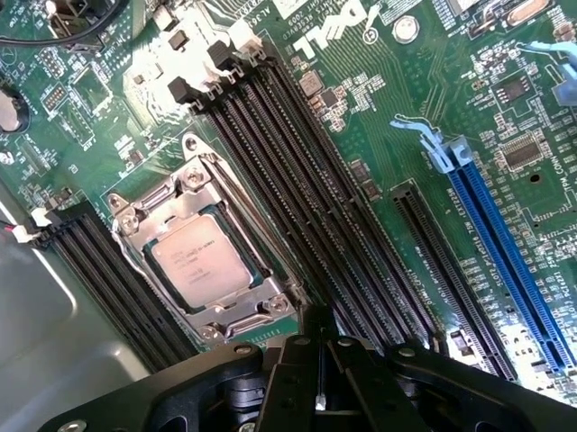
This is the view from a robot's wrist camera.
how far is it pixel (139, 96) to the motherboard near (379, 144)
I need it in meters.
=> The Euclidean distance from pixel (139, 96) to the motherboard near (379, 144) measures 0.104 meters.
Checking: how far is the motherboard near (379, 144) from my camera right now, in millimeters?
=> The z-distance from the camera to the motherboard near (379, 144) is 132 millimeters.
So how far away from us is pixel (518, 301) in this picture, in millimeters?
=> Relative to the camera, pixel (518, 301) sits at a depth of 126 millimeters.
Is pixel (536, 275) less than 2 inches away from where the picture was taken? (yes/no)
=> no
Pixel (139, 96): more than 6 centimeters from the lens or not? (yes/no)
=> yes
